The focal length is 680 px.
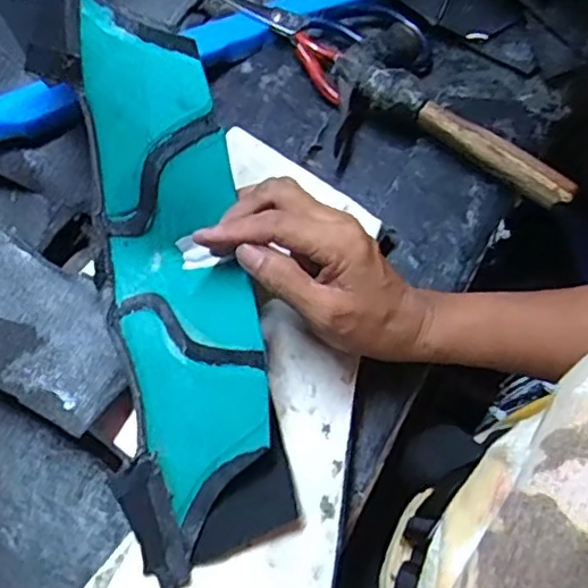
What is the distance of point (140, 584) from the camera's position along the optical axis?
1.157 ft

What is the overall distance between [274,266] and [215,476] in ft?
0.38

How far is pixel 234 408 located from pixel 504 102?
0.34 m

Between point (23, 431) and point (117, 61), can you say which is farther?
point (23, 431)

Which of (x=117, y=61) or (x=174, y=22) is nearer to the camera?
(x=117, y=61)

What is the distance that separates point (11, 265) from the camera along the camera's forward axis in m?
0.41

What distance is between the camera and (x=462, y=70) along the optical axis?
548 mm

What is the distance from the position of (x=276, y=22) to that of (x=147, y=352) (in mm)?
305

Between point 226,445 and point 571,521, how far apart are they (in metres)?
0.18

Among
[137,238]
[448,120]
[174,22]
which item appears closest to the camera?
[137,238]

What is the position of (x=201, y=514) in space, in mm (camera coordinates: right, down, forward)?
(-49, 116, 359)

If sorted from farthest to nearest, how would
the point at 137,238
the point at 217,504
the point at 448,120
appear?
the point at 448,120 > the point at 137,238 > the point at 217,504

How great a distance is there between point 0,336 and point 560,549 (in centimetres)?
30.8

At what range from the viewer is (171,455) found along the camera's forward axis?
36.3cm

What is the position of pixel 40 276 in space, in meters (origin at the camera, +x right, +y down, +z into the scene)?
(-0.152, -0.011, 0.407)

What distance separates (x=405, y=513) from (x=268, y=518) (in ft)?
0.34

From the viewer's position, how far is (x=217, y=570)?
14.04 inches

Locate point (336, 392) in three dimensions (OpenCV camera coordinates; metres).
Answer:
(0.025, 0.058, 0.402)

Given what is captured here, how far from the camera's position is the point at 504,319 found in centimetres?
39.2

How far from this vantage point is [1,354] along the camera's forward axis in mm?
381

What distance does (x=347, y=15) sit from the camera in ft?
1.81

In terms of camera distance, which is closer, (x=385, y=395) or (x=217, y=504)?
(x=217, y=504)

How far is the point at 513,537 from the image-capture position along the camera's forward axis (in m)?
0.26
